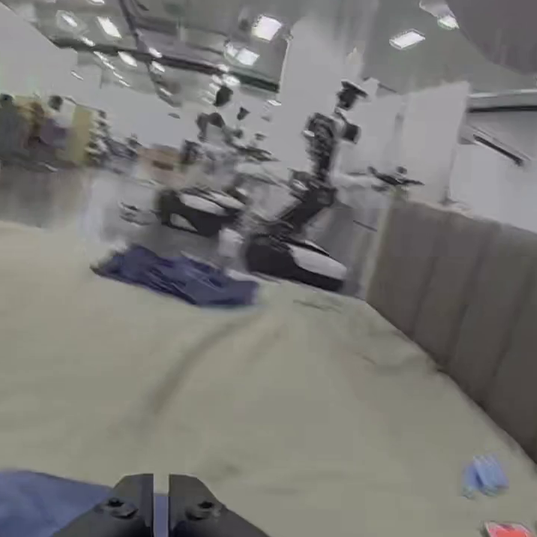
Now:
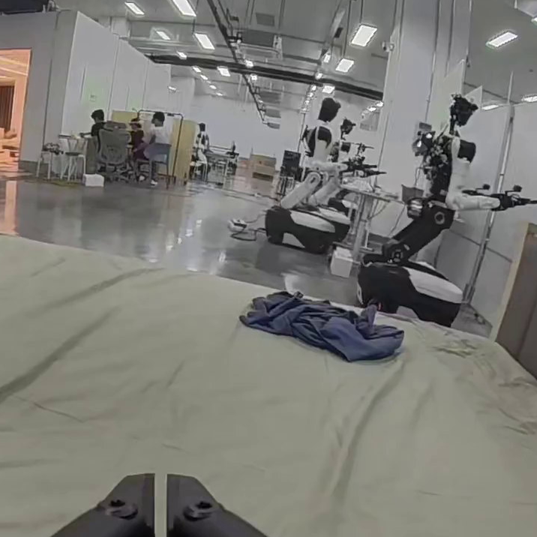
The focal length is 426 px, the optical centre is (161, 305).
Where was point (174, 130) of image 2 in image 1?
[71, 115]
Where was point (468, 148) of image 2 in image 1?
[351, 130]
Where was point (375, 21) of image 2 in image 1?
[281, 15]
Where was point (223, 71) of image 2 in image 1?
[127, 59]
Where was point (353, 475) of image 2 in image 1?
[177, 394]
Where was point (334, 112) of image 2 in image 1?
[228, 97]
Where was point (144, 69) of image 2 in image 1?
[48, 54]
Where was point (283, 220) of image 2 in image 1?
[172, 202]
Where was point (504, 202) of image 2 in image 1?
[387, 182]
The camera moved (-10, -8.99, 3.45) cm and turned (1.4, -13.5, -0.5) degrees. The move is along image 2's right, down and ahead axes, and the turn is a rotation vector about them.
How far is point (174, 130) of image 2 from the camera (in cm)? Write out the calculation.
Match in image 1: (71, 115)
Lens distortion: too large to triangulate
Estimated depth ≈ 722.5 cm
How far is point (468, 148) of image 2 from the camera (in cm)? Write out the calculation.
Match in image 1: (351, 130)
Lens distortion: too large to triangulate
Estimated depth ≈ 197.9 cm
